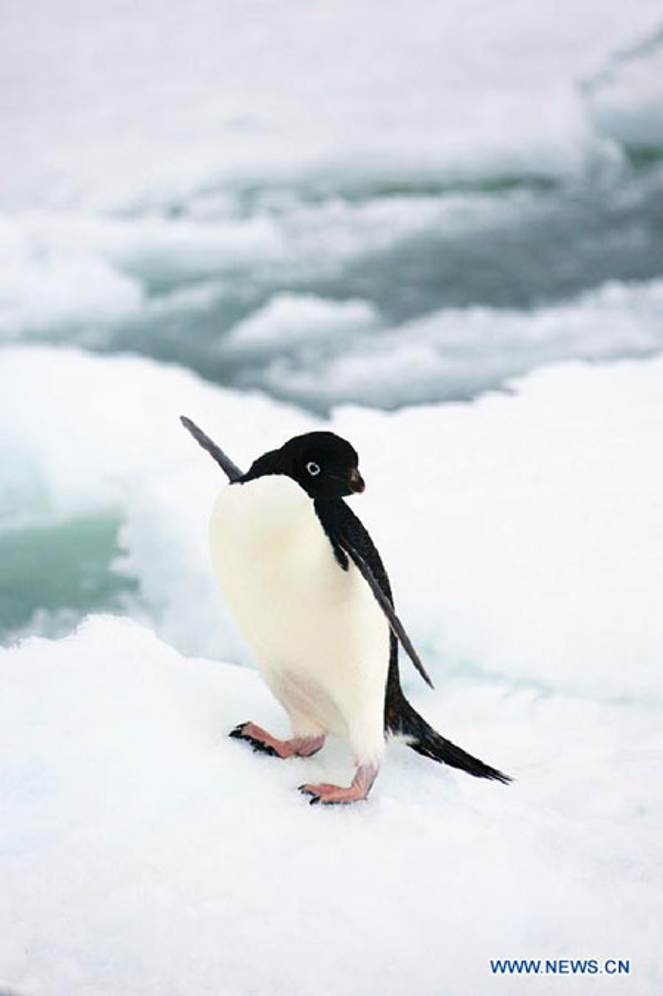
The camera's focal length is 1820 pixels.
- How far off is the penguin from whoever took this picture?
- roughly 2.85 m
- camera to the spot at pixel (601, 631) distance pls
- roughly 3.84 m
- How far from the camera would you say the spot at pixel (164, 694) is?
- roughly 3.16 m
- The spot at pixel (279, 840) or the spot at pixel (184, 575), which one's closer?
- the spot at pixel (279, 840)
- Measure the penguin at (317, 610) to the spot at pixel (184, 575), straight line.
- roughly 1.16 m
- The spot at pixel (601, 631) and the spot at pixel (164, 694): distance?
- roughly 1.10 m
